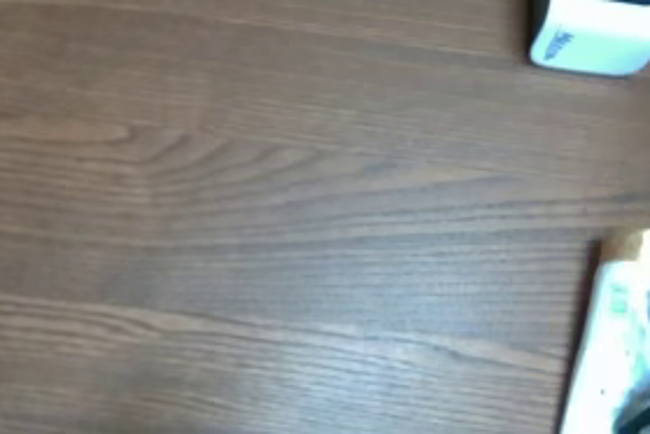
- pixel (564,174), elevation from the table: 0.0cm
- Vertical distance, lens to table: 50.2cm
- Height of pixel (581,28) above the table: 5.3cm
